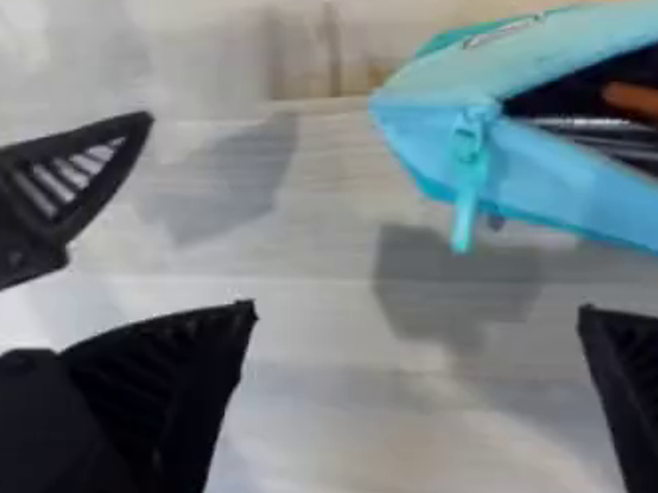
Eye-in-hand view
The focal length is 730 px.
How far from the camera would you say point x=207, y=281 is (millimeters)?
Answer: 405 mm
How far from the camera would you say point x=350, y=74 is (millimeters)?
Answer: 359 mm
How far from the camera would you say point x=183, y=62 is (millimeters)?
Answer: 395 mm
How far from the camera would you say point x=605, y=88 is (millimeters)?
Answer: 276 mm
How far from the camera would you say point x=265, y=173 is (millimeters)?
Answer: 384 mm
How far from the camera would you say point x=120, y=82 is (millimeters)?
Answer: 412 mm
